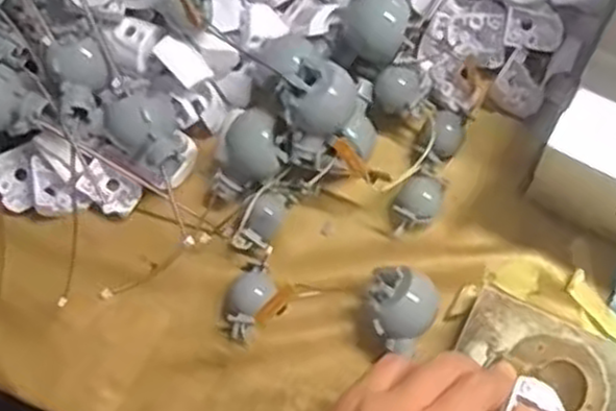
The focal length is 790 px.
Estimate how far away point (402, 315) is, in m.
0.38
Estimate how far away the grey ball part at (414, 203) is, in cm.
41.8
